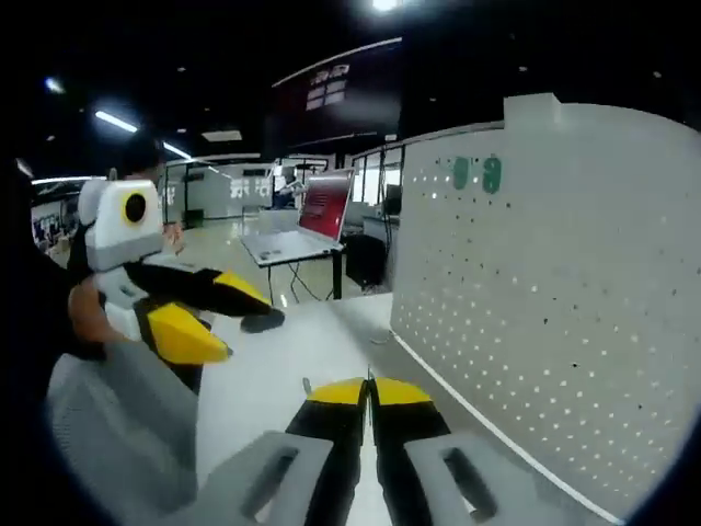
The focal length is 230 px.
Q: Looking at this photo, what's the depth of the open laptop located at column 318, row 214, in cm? Round it. Write numbers in words.
A: Eighty centimetres
Q: quick check: point column 233, row 250 or point column 353, row 248 closer to cam?
A: Point column 353, row 248
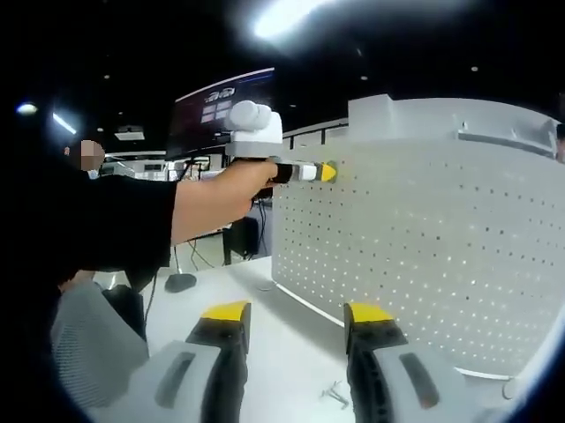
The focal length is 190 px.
Q: Looking at this photo, what's the depth of point column 329, row 268, in cm? Round it. Write numbers in words.
A: Thirty-six centimetres
Q: quick check: the white table located at column 265, row 330 or the pegboard located at column 424, row 252 closer to cam?
A: The pegboard
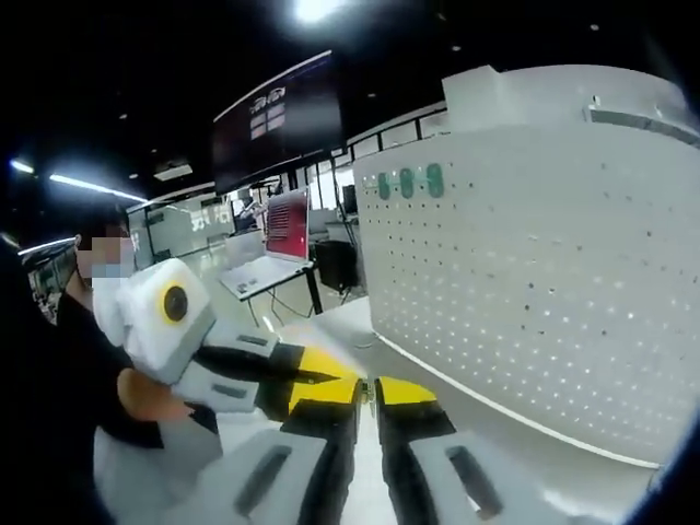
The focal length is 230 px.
Q: Looking at this photo, what's the depth of the laptop located at column 279, row 235, in cm? Round it. Write numbers in words.
A: Eighty-three centimetres
Q: quick check: point column 436, row 127 or point column 415, row 287 closer to cam?
A: Point column 415, row 287
